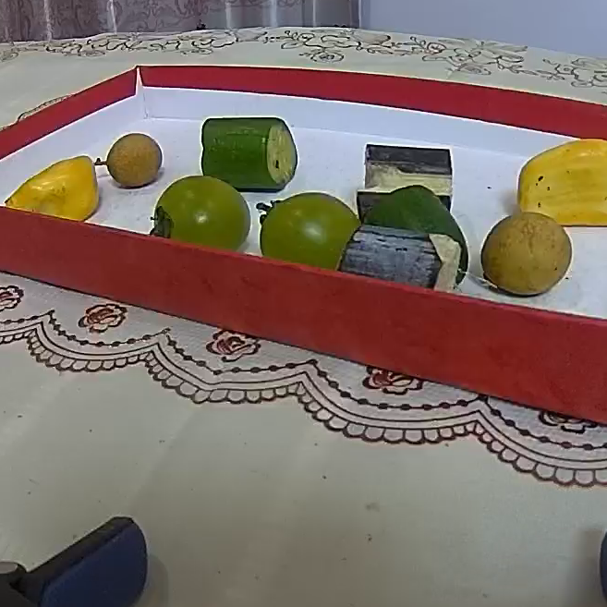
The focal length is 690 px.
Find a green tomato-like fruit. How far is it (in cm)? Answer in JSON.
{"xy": [201, 211], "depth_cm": 23.3}
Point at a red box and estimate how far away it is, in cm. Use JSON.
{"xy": [581, 365], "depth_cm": 17.6}
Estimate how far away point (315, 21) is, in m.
1.30
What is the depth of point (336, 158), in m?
0.33
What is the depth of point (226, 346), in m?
0.22
